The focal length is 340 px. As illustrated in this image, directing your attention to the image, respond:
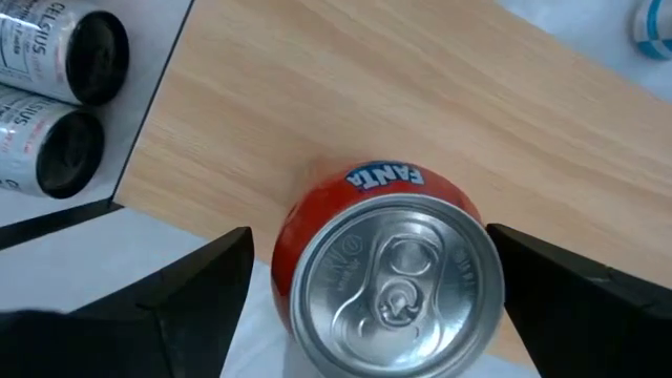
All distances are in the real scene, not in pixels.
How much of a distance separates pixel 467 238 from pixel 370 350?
38 millimetres

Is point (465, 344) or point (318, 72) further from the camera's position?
point (318, 72)

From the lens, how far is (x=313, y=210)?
0.304 feet

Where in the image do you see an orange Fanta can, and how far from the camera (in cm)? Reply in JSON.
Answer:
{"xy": [389, 284], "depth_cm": 8.7}

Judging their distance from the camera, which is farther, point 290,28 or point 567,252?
point 290,28

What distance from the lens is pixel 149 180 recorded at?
190mm

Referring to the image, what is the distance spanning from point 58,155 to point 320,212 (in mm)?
183

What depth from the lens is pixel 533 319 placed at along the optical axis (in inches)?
3.20

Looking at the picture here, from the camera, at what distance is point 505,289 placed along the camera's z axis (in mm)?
91

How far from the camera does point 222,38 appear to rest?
0.606 feet

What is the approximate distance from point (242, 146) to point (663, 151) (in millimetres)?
268

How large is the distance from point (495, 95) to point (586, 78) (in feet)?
0.20

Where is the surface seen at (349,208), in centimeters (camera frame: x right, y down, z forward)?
(0.3, 0.5, 8.3)

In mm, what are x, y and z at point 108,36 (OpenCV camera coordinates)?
(-131, -89, 194)

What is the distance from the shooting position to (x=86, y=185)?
22.4 centimetres

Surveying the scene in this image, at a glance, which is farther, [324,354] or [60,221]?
[60,221]

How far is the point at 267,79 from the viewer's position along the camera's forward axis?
19.0 centimetres

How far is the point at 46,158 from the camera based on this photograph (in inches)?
7.11
